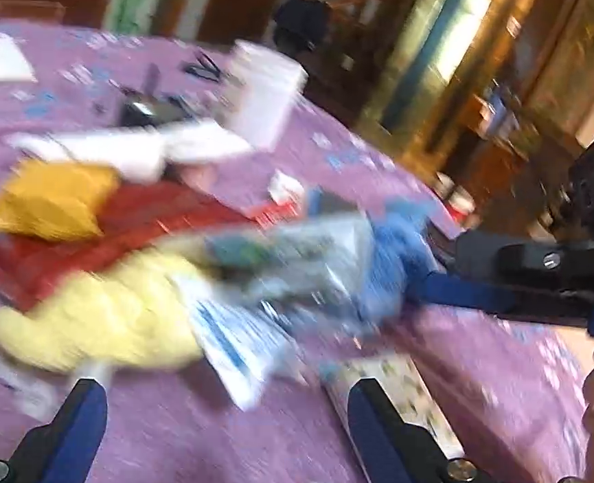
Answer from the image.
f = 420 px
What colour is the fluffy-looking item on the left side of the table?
Pale yellow

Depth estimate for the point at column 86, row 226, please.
The depth is 19.6 cm.

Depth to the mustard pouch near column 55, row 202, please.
The camera is 18.7 cm from the mustard pouch near column 55, row 202.

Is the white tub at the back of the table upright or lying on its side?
The white tub is standing upright.

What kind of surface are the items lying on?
A table with a purple patterned cover

